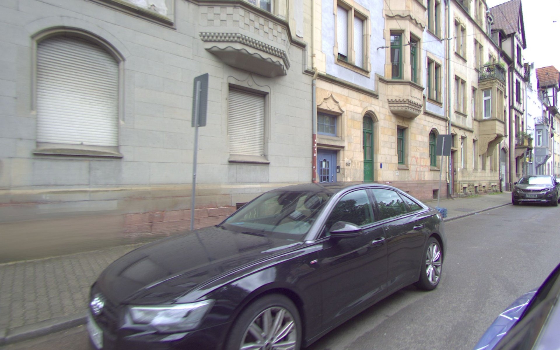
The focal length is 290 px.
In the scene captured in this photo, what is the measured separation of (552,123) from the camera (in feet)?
137

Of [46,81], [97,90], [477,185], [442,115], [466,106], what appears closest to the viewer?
[46,81]

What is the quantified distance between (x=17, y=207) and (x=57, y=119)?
1.60 metres

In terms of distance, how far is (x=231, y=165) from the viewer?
7.44 meters

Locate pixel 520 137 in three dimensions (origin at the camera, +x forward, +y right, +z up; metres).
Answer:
(28.39, 23.92, 3.22)

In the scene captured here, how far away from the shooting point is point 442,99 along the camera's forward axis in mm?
16613

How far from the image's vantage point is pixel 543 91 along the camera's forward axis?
134 feet

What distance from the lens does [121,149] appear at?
18.9 ft

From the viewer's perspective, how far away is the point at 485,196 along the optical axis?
63.5ft

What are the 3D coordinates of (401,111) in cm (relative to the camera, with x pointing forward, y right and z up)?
(1288, 557, 259)

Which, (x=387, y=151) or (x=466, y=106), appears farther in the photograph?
(x=466, y=106)

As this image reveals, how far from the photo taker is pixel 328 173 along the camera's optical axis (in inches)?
410

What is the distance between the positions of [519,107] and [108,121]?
35768 millimetres

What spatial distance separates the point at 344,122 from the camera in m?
10.6

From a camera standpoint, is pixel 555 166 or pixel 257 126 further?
pixel 555 166

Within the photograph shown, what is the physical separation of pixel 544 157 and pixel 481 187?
24363mm

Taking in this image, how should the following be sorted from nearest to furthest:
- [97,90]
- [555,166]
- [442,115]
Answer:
[97,90] < [442,115] < [555,166]

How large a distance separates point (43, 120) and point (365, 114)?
10.4m

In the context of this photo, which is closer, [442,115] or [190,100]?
[190,100]

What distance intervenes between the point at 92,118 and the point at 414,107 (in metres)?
12.5

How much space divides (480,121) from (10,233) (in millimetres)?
25757

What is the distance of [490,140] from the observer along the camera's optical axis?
68.4 ft

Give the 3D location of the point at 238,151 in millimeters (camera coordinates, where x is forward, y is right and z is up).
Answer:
(7833, -1014, 517)
